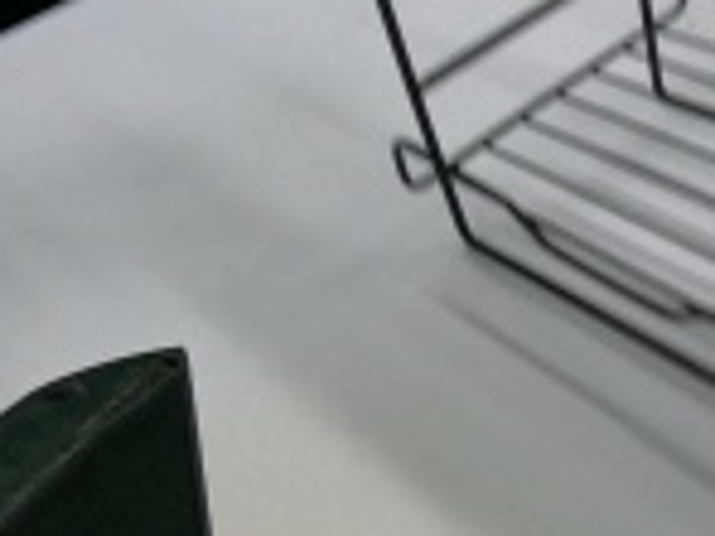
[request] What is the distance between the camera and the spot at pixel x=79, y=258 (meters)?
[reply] 0.448 m
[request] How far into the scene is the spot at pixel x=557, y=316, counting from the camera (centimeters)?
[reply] 33.5 cm
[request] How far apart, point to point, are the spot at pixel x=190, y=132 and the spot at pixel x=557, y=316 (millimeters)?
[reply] 224 mm
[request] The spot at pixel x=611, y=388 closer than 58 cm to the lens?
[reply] yes
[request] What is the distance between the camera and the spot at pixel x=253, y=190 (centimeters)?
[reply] 44.6 cm
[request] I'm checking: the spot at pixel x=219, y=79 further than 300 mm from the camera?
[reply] yes
